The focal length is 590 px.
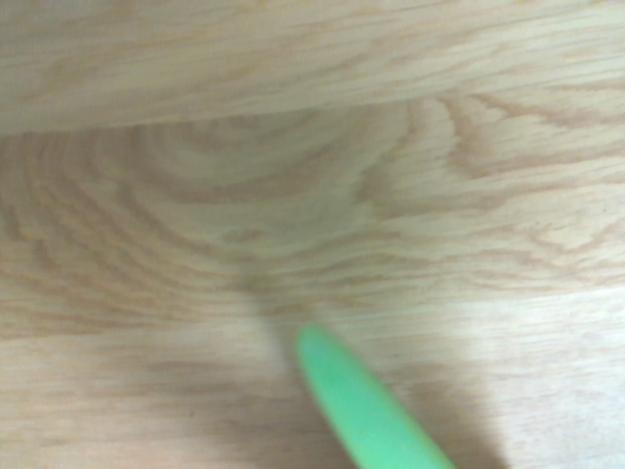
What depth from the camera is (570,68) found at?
14.5 centimetres

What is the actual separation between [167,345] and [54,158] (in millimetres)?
54

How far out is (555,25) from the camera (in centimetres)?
14.5

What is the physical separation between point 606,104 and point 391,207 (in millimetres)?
58

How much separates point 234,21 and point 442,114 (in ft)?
0.183

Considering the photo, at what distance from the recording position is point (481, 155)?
146 mm

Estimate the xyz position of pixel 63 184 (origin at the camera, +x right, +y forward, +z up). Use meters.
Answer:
(-0.061, 0.146, 0.011)

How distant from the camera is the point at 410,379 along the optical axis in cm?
14.6

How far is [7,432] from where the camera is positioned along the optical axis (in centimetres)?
14.7

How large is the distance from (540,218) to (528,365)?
3.6 centimetres

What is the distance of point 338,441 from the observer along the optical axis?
14.6cm

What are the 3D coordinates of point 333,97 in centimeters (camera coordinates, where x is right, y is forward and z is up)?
(0.5, 14.6, 3.3)

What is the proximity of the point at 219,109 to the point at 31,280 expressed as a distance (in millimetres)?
62

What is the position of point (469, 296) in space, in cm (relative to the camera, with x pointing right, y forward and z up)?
(3.8, 14.6, -1.7)

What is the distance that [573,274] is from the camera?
145mm

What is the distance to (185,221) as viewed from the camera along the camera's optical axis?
146 mm

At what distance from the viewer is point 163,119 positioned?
146 millimetres
